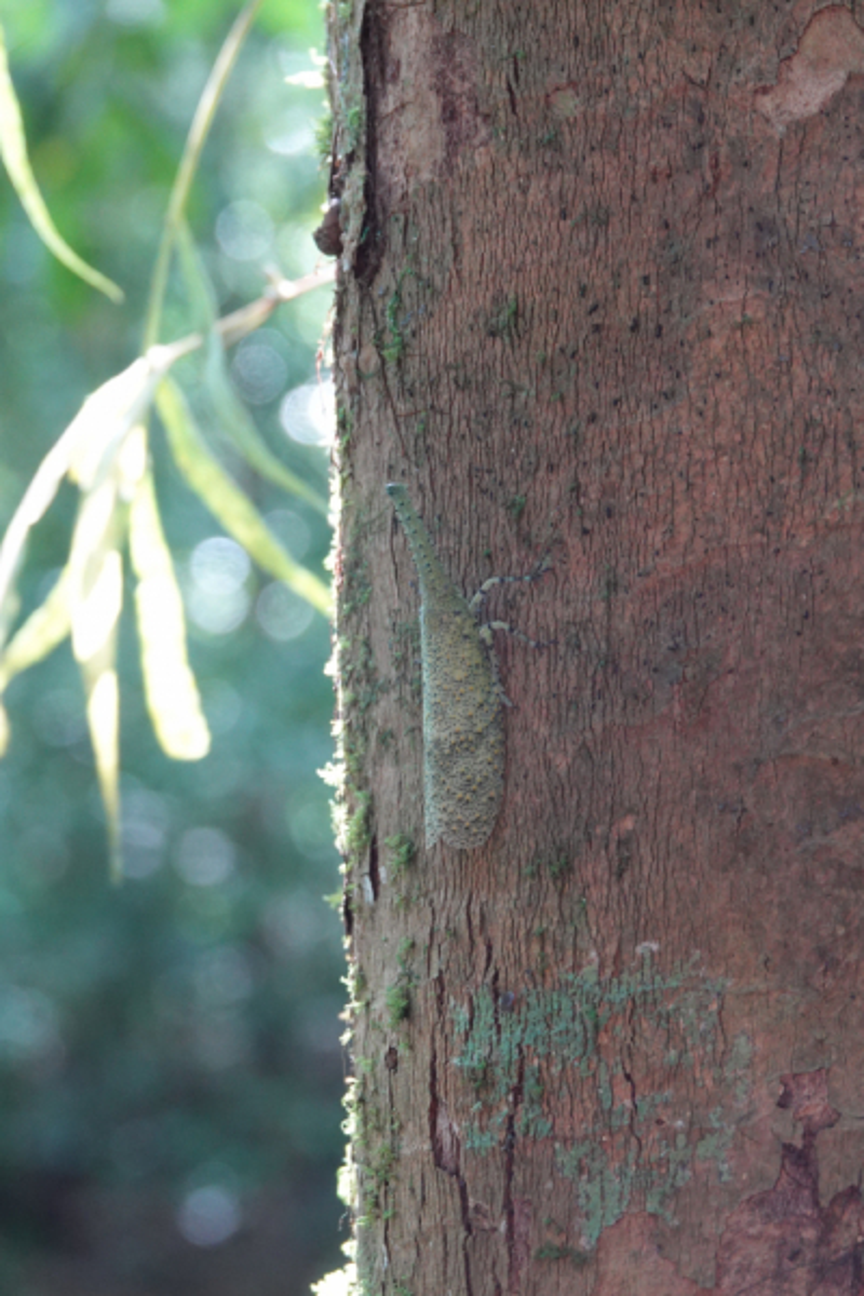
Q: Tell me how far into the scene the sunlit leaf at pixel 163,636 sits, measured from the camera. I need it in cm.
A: 30.6
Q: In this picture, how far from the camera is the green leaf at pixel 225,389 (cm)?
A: 32.5
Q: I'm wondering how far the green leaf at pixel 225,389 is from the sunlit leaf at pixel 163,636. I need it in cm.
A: 5.0
